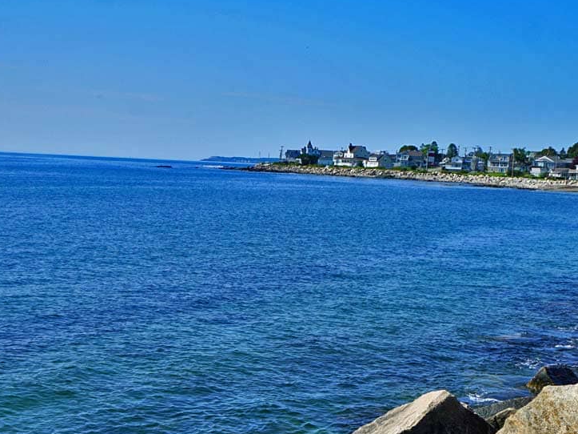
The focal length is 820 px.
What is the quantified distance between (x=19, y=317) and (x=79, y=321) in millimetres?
1690

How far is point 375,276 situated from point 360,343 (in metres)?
12.0

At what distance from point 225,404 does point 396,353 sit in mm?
5474

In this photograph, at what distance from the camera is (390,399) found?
15234mm

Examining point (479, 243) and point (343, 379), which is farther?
point (479, 243)

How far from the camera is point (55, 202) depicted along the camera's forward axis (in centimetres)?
7801

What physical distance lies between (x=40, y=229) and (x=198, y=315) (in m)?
28.4

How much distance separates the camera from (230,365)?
56.8 ft

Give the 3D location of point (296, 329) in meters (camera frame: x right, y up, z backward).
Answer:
(0.20, -2.91, -21.08)

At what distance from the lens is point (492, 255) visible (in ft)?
131

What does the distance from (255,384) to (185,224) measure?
132 ft

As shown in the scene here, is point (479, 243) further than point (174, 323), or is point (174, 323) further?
point (479, 243)

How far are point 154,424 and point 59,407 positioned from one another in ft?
6.36

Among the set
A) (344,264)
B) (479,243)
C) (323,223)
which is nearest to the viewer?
(344,264)

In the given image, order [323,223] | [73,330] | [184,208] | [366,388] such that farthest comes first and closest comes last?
[184,208] → [323,223] → [73,330] → [366,388]

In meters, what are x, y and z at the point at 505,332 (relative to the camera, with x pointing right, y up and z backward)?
(5.76, -3.07, -21.33)

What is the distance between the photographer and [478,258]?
3895 cm

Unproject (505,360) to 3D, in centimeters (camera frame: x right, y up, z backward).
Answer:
(494, -327, -1827)

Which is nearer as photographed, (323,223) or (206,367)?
(206,367)

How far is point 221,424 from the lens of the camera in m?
13.8

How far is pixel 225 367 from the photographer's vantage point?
1713 cm

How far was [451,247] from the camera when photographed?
43.9m

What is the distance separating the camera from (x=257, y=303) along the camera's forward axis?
24.8 meters
